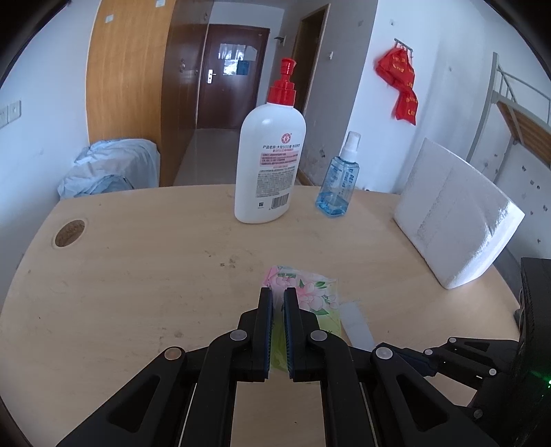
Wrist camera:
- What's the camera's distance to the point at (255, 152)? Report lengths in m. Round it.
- The depth of the point at (255, 152) is 0.20 metres.
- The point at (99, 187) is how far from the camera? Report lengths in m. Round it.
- The point at (99, 187) has a depth from the camera of 0.73 metres.
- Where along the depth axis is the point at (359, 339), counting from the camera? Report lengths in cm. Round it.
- From the lens, the point at (359, 339) is about 17 centimetres away.
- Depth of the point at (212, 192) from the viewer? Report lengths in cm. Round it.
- Along the camera's viewing axis, the point at (212, 192) is 31 centimetres out.
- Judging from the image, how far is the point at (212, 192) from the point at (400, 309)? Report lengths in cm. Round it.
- The point at (212, 192) and the point at (400, 309) sit about 30 centimetres from each other.
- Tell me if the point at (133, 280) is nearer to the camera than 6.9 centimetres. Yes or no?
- no
